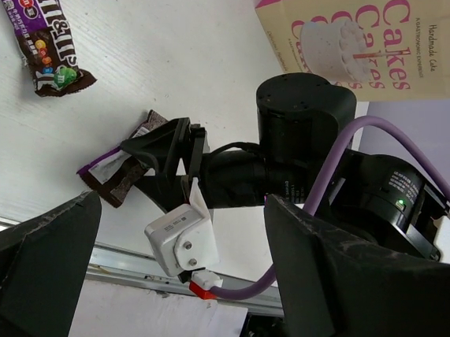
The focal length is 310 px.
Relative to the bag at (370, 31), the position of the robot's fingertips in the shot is lower.
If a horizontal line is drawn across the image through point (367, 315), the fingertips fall above it.
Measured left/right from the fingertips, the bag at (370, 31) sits 24.6 centimeters to the right.
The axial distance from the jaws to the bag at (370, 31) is 32.4 centimeters.
